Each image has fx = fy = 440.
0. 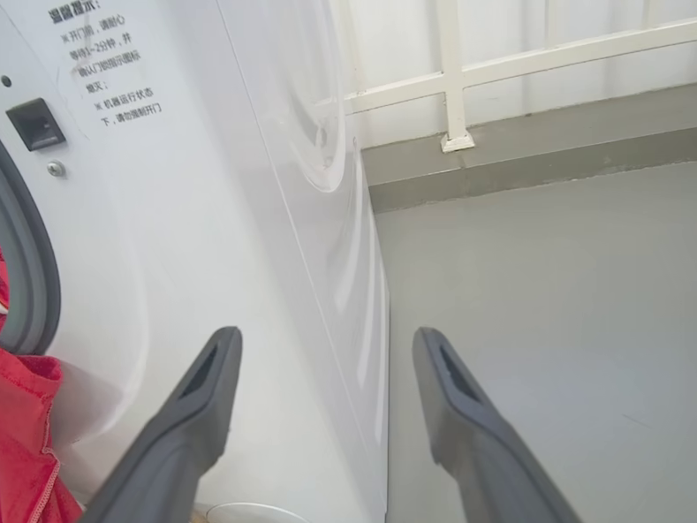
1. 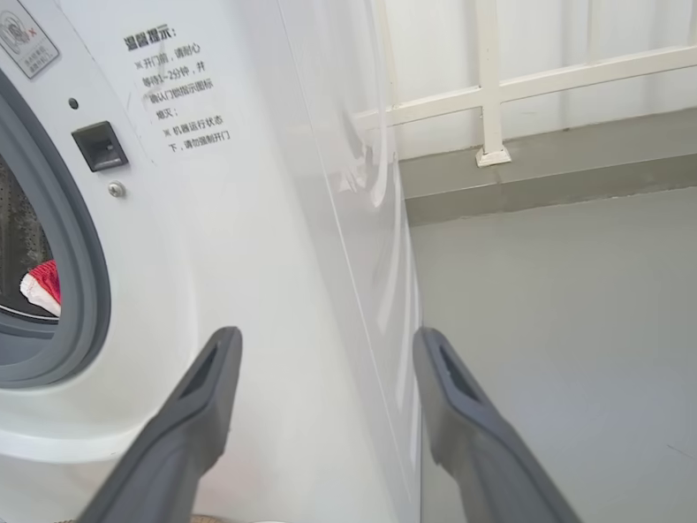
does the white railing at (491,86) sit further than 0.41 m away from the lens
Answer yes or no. yes
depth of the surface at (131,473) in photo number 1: 0.062 m
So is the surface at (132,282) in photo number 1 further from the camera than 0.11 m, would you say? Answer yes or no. yes
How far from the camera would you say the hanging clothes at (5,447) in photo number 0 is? 0.304 m
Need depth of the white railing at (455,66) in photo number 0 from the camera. 0.933 m
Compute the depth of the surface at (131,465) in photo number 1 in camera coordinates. 0.064 m
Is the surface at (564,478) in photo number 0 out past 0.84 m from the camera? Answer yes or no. no
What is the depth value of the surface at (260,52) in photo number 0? 0.232 m
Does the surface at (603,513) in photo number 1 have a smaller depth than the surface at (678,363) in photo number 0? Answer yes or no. yes
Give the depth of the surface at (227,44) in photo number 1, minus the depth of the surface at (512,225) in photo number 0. -0.716 m
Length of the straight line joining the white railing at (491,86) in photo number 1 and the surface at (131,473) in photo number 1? 1.017 m
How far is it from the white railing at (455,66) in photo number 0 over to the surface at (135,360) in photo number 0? 0.894 m
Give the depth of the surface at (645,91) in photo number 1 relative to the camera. 0.995 m
